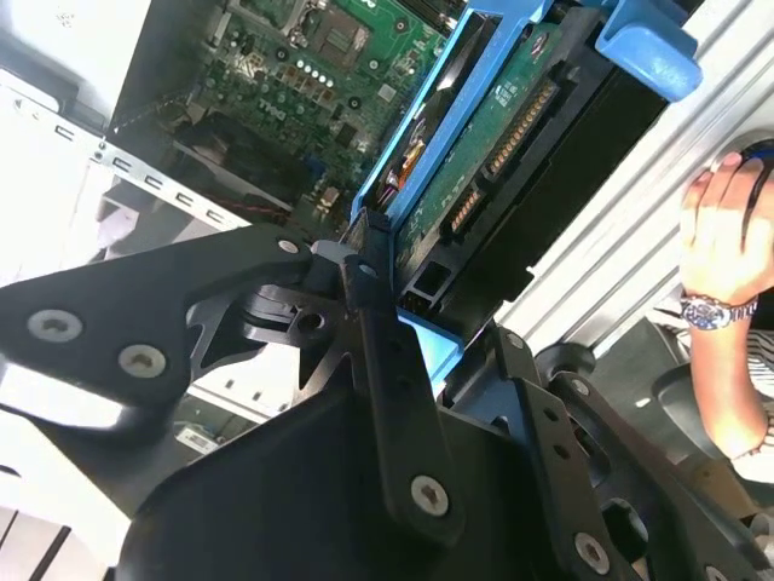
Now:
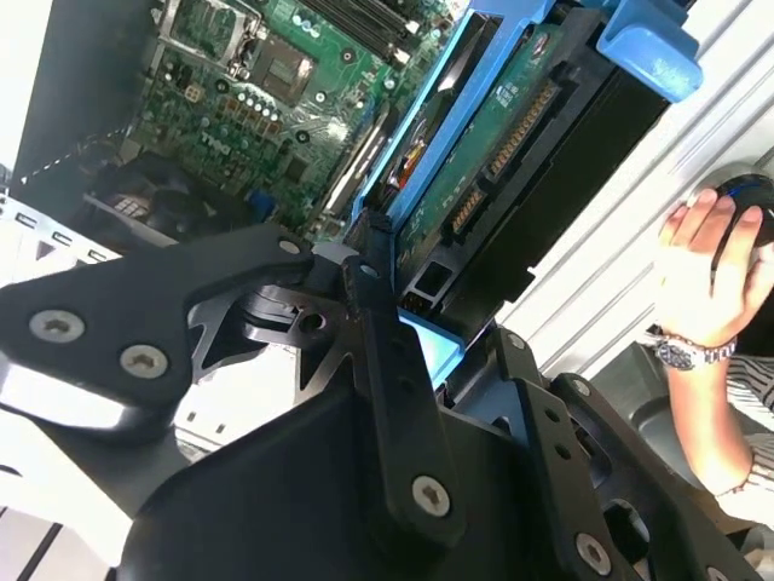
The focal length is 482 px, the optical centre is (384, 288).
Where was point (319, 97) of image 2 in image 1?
[373, 64]
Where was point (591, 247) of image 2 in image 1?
[620, 212]
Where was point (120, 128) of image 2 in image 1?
[183, 94]
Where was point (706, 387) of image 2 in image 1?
[729, 346]
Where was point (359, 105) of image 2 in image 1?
[410, 72]
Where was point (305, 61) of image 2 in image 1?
[361, 30]
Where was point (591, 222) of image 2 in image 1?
[620, 187]
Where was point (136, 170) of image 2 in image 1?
[206, 128]
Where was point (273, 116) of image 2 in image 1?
[329, 83]
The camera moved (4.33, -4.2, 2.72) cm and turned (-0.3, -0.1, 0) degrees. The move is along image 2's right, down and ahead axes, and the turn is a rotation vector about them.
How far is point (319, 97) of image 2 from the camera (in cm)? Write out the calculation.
In image 1: (373, 64)
Lens distortion: small
Without the rotation = (373, 64) rotated by (0.3, 0.1, 0) degrees = (374, 61)
Parallax in x = 374 − 319 = 55 px
Pixels from centre = 374 − 384 = -10 px
Depth = (focal length × move right − pixels from centre × move ahead) ÷ parallax = (482 × 4.33 − (-10) × 2.72) ÷ 55 = (2087.06 − (-27.2)) ÷ 55 = 2114.26 ÷ 55 = 38.4 cm
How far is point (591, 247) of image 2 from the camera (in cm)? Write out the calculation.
In image 1: (620, 212)
Lens distortion: small
Without the rotation = (620, 212) rotated by (0.3, 0.1, 0) degrees = (621, 209)
Parallax in y = 209 − 247 = -38 px
Pixels from centre = 209 − 288 = -79 px
Depth = (focal length × move down − pixels from centre × move ahead) ÷ parallax = (482 × (-4.2) − (-79) × 2.72) ÷ (-38) = (-2024.4 − (-214.88)) ÷ (-38) = -1809.52 ÷ (-38) = 47.6 cm
